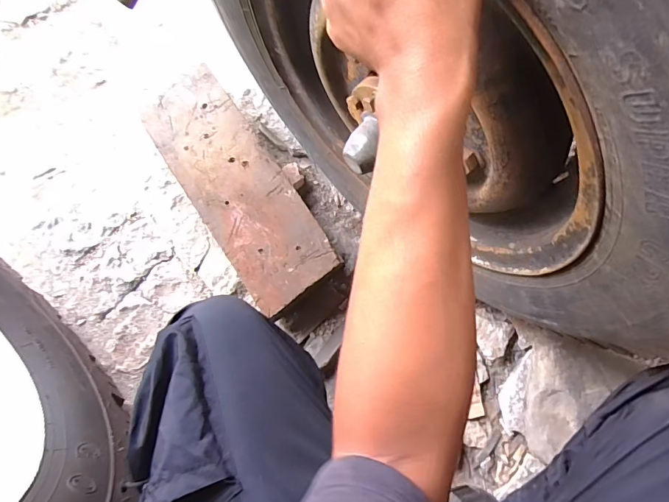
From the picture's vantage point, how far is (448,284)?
23.6 cm

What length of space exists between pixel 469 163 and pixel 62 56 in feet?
3.03

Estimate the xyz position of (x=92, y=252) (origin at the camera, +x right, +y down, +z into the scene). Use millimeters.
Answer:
(-444, 2, 781)

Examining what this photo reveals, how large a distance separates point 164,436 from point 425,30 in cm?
37.8

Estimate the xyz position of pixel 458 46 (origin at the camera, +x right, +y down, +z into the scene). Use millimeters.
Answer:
(62, -101, 211)

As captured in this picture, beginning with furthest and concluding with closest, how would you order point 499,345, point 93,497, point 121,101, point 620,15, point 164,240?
1. point 121,101
2. point 164,240
3. point 499,345
4. point 93,497
5. point 620,15

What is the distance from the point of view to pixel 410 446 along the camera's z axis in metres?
0.24

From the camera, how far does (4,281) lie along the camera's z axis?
616 millimetres

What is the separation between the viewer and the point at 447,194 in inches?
9.03

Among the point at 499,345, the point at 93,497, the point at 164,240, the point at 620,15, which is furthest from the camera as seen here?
the point at 164,240

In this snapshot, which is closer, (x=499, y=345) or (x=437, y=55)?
(x=437, y=55)

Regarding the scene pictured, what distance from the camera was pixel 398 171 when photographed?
226 millimetres

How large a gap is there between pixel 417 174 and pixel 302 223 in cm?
47.6

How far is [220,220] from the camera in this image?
0.71m

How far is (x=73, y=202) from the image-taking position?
0.79m

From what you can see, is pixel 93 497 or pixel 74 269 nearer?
pixel 93 497

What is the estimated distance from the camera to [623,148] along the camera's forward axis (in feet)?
0.82

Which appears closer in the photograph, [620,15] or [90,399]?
[620,15]

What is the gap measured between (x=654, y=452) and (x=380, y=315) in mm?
364

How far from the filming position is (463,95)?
215 mm

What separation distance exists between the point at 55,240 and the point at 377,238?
757 mm

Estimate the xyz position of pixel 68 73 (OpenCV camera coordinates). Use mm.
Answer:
(-559, -373, 896)

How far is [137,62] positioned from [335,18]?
0.83m
